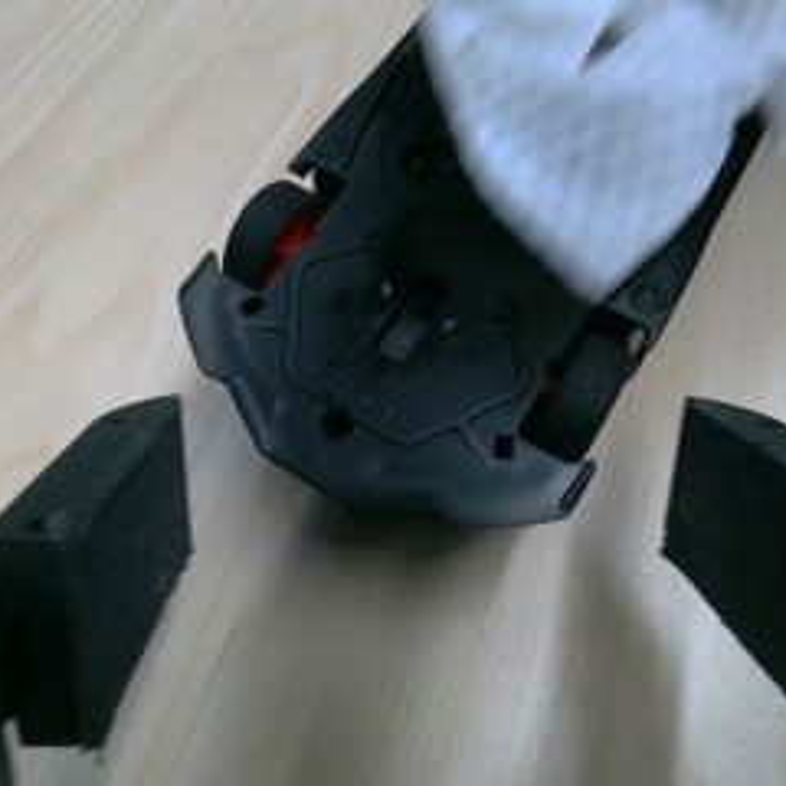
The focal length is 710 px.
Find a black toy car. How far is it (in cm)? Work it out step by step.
Location: (420, 368)
Opposite edges: (292, 184), (641, 357)
Size in pixels = √((641 − 292)² + (357 − 184)²) = 390 px
Physical size ≈ 5.4 cm
Distance = focal length × physical size ÷ size in pixels = 710 × 5.4 ÷ 390 = 9.8 cm
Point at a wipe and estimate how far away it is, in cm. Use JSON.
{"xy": [600, 90], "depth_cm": 8.5}
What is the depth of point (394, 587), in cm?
11.6
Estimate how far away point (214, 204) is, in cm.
16.4
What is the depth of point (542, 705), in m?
0.106
